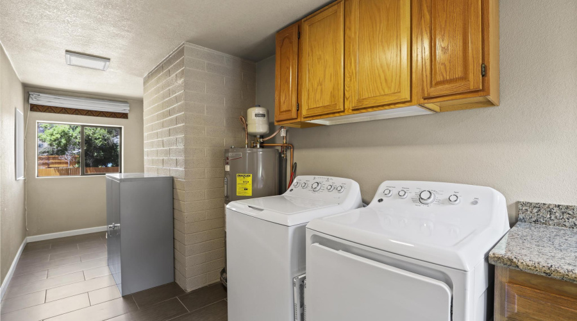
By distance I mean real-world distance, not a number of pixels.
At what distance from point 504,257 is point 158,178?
8.84ft

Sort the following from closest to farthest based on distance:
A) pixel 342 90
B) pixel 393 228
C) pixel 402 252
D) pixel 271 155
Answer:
pixel 402 252 < pixel 393 228 < pixel 342 90 < pixel 271 155

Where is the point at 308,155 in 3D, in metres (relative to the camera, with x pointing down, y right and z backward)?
(-0.05, 0.17, -2.50)

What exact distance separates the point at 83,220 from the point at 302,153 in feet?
13.7

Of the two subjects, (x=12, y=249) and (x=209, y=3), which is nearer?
(x=209, y=3)

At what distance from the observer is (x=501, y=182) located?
1415 millimetres

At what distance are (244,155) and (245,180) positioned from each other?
0.71ft

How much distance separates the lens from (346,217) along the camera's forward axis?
4.56 feet

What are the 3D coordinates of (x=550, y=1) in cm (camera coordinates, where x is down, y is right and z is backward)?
(-73, 121, -129)

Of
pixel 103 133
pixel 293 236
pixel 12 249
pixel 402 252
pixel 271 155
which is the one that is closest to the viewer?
pixel 402 252

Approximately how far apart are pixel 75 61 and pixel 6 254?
80.4 inches

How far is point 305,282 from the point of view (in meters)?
1.42

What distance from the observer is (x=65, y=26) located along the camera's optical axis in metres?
2.20

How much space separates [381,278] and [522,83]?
118cm

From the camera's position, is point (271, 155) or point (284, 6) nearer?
point (284, 6)

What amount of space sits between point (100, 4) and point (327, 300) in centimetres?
232

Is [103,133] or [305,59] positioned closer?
[305,59]

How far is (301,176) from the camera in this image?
2.30 m

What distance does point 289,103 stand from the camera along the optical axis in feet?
7.02

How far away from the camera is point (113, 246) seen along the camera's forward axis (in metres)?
2.81

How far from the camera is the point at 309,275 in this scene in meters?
1.32

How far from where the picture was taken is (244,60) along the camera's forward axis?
2.97 m

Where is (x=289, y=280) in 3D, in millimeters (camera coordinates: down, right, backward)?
(618, 5, -1451)
